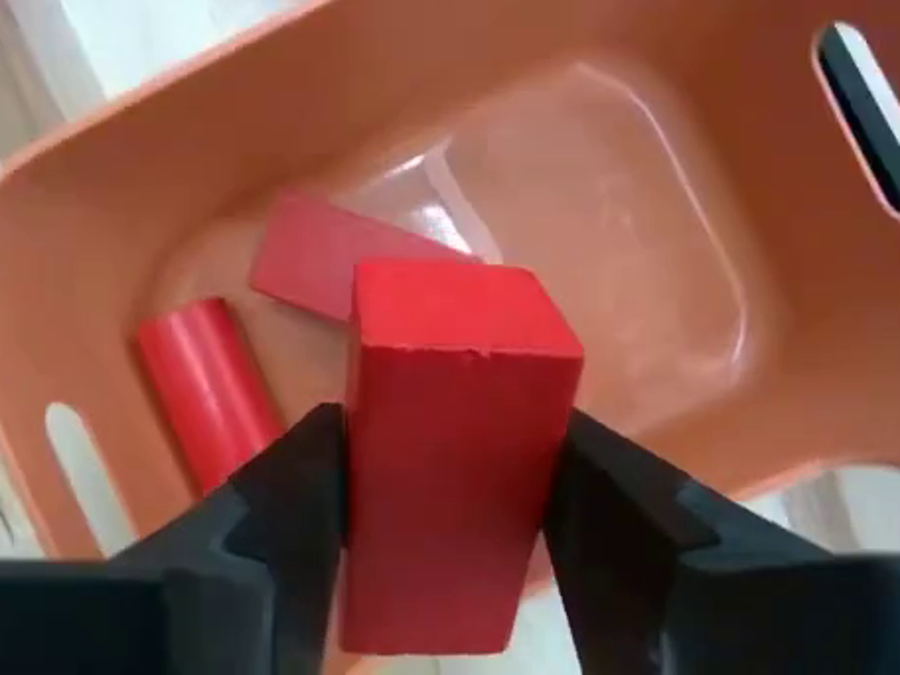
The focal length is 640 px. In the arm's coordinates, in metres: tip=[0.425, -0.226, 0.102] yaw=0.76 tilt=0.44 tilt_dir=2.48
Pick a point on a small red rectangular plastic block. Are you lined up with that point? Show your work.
Small red rectangular plastic block: at (468, 358)
Where the gripper would land: (431, 432)
Gap right in the picture ≈ 0.003 m
Gap up in the picture ≈ 0.012 m
Picture right, in the arm's axes = (cos(yaw), sin(yaw)) = (cos(0.76), sin(0.76)) = (0.725, 0.689)
Picture up, in the arm's axes = (-sin(yaw), cos(yaw)) = (-0.689, 0.725)
Move = gap right × picture right + gap up × picture up = 0.003 × (0.725, 0.689) + 0.012 × (-0.689, 0.725) = (-0.006, 0.011) m
Target = tip + move = (0.425, -0.226) + (-0.006, 0.011) = (0.419, -0.215) m
Length of the move = √((-0.006)² + 0.011²) = 0.013 m
Lined up (within 0.02 m)? 0.013 < 0.02, so yes
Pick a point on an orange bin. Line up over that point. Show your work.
Orange bin: at (569, 113)
Where the gripper would land: (431, 432)
Gap right in the picture ≈ 0.044 m
Gap up in the picture ≈ 0.090 m
Picture right, in the arm's axes = (cos(yaw), sin(yaw)) = (cos(0.76), sin(0.76)) = (0.725, 0.689)
Picture up, in the arm's axes = (-sin(yaw), cos(yaw)) = (-0.689, 0.725)
Move = gap right × picture right + gap up × picture up = 0.044 × (0.725, 0.689) + 0.090 × (-0.689, 0.725) = (-0.030, 0.096) m
Target = tip + move = (0.425, -0.226) + (-0.030, 0.096) = (0.395, -0.130) m
Length of the move = √((-0.030)² + 0.096²) = 0.101 m
Lined up to begin with (within 0.02 m)? 0.101 ≥ 0.02, so no
